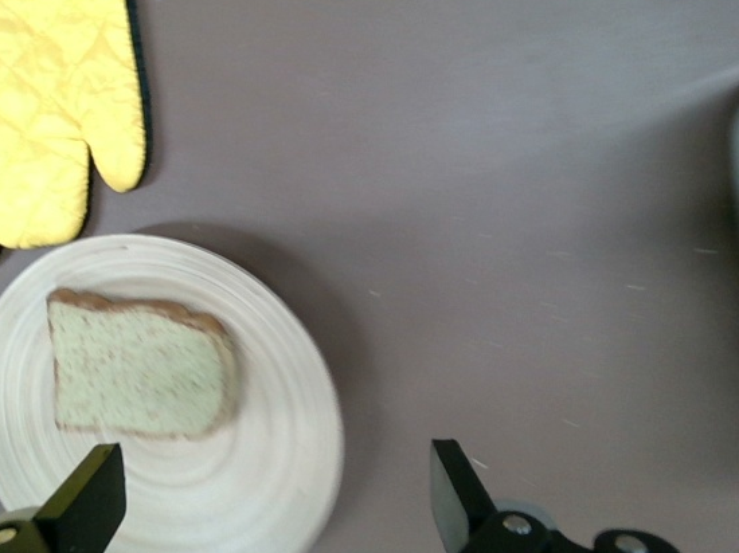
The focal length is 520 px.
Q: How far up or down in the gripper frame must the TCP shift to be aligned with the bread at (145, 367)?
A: 0.048 m down
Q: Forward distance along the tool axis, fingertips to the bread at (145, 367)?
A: 0.231 m
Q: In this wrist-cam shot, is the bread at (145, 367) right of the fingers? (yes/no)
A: No
